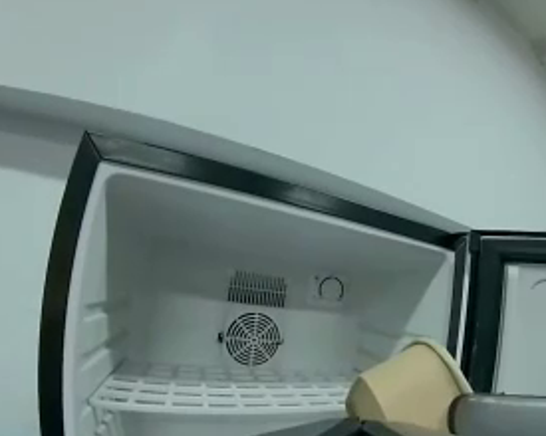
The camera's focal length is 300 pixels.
Input: Along the viewing direction, how far away is pixel 525,369? (in mm) Roughly is fine.
Output: 204 millimeters
Input: Compared with pixel 298,341, is the container at pixel 408,395 farther from the camera? Write 1 for yes and 0 for no.
Output: 0
